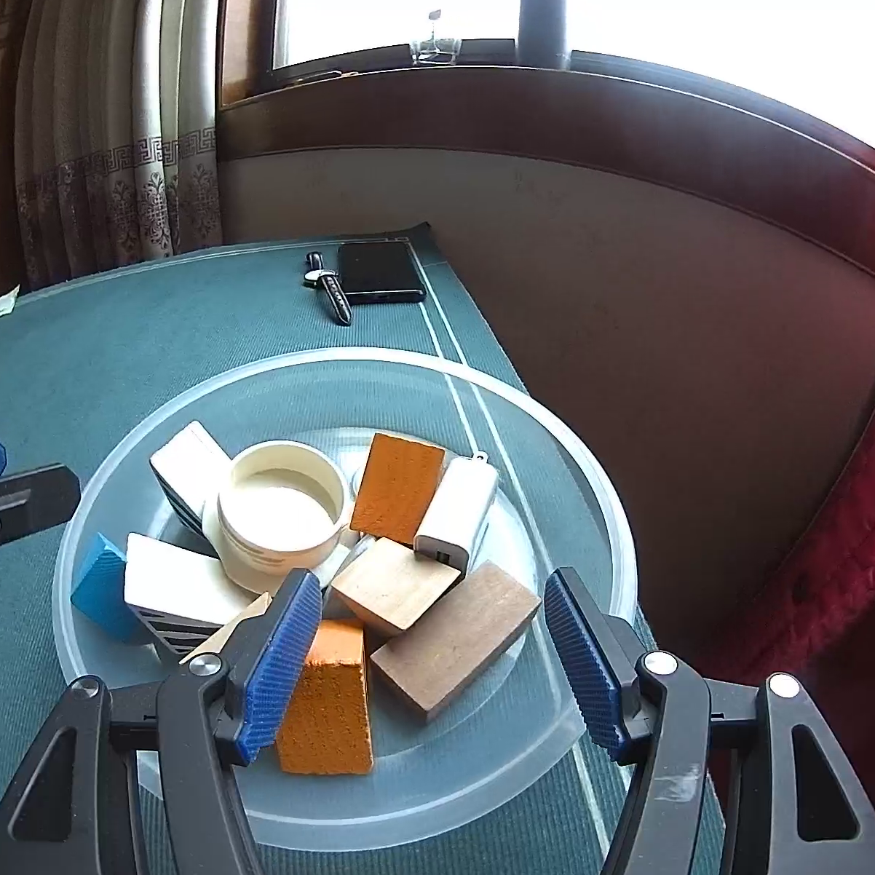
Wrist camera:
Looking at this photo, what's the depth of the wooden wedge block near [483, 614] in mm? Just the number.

147

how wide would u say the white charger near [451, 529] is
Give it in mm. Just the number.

21

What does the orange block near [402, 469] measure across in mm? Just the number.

28

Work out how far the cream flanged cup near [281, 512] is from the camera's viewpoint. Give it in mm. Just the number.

159

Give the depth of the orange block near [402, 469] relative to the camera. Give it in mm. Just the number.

173

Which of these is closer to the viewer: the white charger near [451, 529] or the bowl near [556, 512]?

white charger

